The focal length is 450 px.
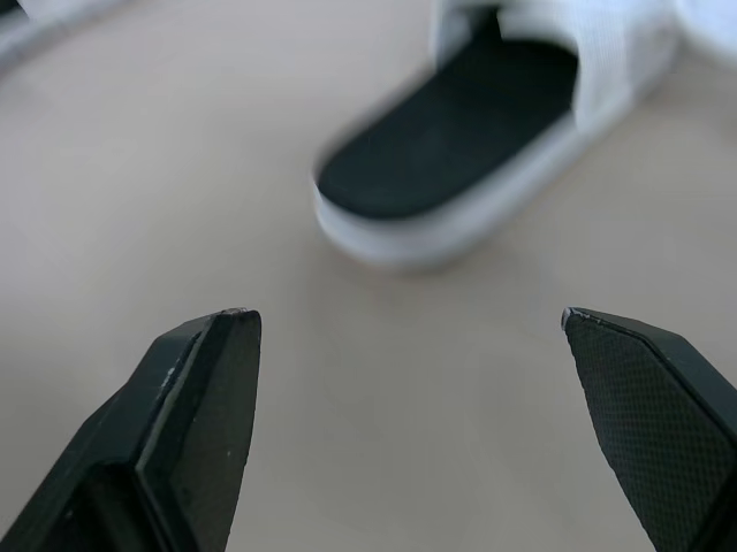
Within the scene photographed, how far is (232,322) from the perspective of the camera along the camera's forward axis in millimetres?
80

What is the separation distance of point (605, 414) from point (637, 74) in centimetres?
16.3

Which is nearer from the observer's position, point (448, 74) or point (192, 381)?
point (192, 381)

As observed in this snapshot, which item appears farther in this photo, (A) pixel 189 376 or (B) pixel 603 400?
(B) pixel 603 400

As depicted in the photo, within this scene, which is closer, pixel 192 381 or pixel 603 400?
pixel 192 381

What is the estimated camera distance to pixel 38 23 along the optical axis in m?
0.429

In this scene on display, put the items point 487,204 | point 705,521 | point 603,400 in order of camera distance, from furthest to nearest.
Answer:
point 487,204, point 603,400, point 705,521

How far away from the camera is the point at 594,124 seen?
184 mm

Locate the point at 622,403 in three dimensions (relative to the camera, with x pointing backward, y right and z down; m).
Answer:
(-0.078, 0.045, 0.022)

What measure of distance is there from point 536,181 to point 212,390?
152mm

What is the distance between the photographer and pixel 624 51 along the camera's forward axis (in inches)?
6.74

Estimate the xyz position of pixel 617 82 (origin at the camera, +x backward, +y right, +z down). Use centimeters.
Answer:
(-17.8, 10.0, -7.9)

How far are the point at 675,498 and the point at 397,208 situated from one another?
4.62 inches

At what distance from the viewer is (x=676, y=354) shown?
0.070 metres

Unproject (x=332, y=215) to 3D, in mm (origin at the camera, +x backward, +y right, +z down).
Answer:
(-177, -14, -24)

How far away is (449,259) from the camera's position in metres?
0.171

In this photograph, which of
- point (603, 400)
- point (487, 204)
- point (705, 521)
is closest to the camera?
point (705, 521)

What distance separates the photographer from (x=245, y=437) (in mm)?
83

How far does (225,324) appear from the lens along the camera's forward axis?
7.8cm

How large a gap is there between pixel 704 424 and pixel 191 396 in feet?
0.230

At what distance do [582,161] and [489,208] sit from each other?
0.170 ft

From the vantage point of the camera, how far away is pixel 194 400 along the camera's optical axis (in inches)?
2.46

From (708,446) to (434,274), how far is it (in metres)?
0.115
